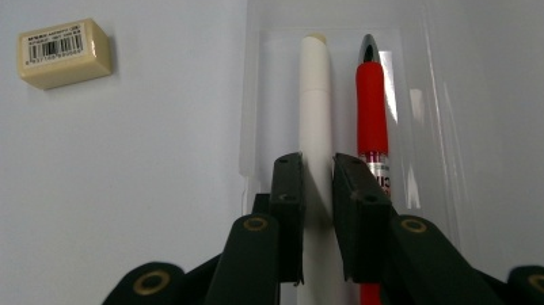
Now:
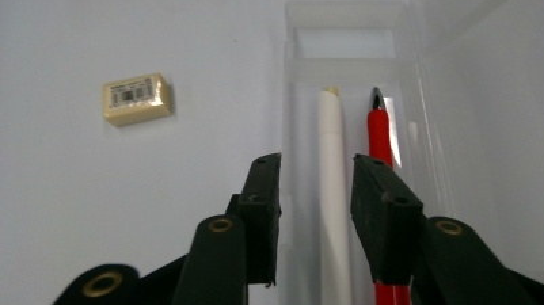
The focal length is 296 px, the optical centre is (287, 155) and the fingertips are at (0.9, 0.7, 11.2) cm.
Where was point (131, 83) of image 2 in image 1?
[54, 32]
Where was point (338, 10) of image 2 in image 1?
out of view
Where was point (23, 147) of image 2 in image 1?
out of view
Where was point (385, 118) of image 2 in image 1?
[380, 72]
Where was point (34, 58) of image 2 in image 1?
out of view
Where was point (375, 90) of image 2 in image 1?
[367, 37]
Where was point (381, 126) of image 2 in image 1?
[374, 82]
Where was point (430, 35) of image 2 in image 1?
out of view
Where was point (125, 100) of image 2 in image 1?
[47, 55]
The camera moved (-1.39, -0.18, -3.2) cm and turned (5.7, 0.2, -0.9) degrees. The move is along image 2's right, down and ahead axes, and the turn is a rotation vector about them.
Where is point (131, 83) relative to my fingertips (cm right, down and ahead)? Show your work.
Same point in image 1: (54, 32)
Lens distortion: small
Corrected for the turn = (54, 32) rotated by (-5.7, -0.2, 0.9) degrees = (62, 62)
Parallax in x = 62 - 131 = -69 px
Pixels from centre = 62 - 287 = -225 px
Depth = (focal length * move right - pixels from centre * move ahead) / parallax = (296 * (-1.39) - (-225) * (-3.2)) / (-69) = (-411.44 - 720) / (-69) = -1131.44 / (-69) = 16.4 cm
Right of the camera = (x - centre x) * depth / focal length = (131 - 287) * 16.4 / 296 = -8.6 cm
Down from the camera = (y - centre y) * depth / focal length = (83 - 155) * 16.4 / 296 = -4.0 cm
From the fingertips = (right, down, depth) - fingertips = (-8.6, -4.0, 16.4) - (0.9, 0.7, 11.2) = (-9.5, -4.7, 5.2) cm
Between the fingers? no
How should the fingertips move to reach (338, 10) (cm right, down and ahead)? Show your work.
Same point in image 1: out of view, so can't triangulate
Depth: about 18.6 cm
Right of the camera = (x - centre x) * depth / focal length = (338 - 287) * 18.6 / 296 = 3.2 cm
Down from the camera = (y - centre y) * depth / focal length = (10 - 155) * 18.6 / 296 = -9.1 cm
From the fingertips = (right, down, depth) - fingertips = (3.2, -9.1, 18.6) - (0.9, 0.7, 11.2) = (2.3, -9.8, 7.4) cm
Between the fingers? no
